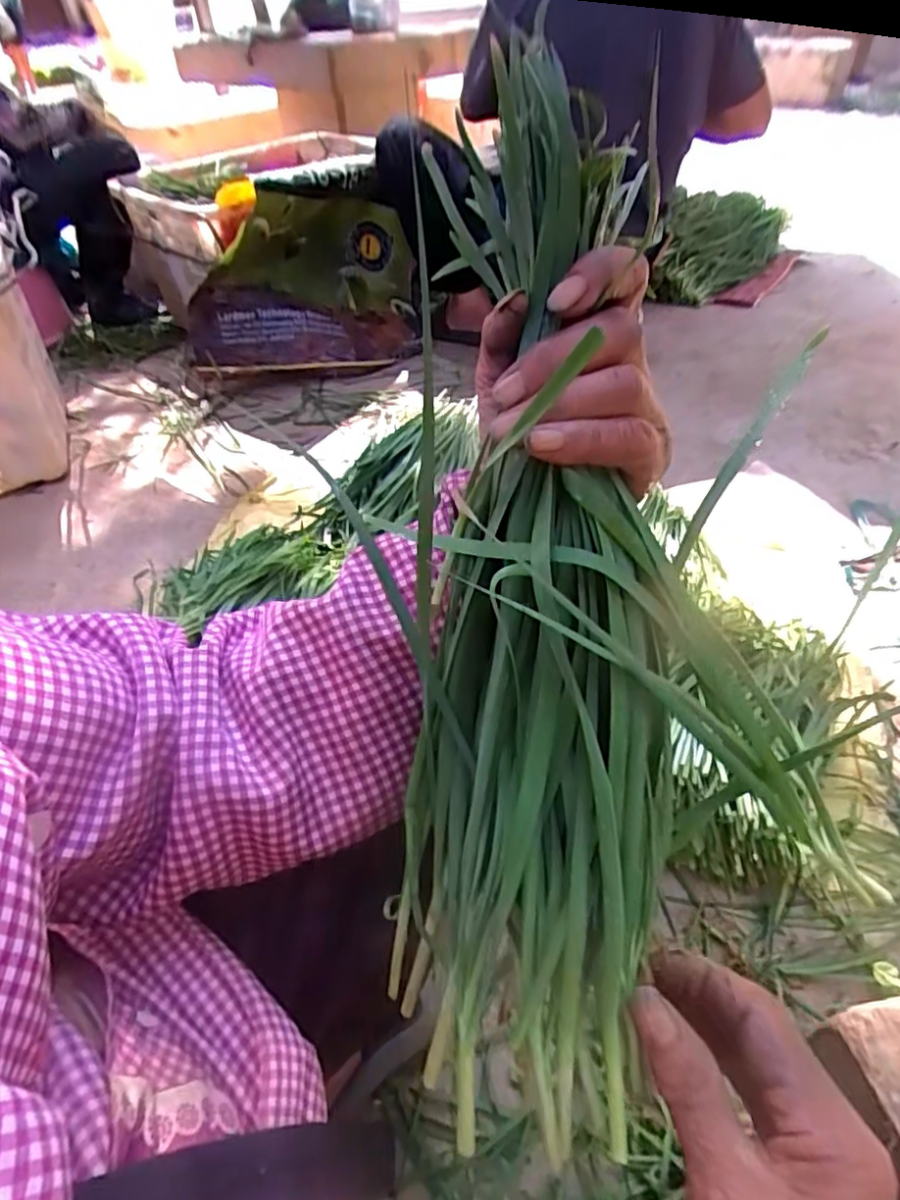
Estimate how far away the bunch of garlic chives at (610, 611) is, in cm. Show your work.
Opposite edges: (541, 41), (470, 1160)
True size ≈ 44.5 cm
Size in pixels = sqrt((541 - 470)^2 + (1160 - 41)^2) = 1121 px
Focal length ≈ 640 px
Depth = focal length * true size / size in pixels = 640 * 44.5 / 1121 = 25.4 cm
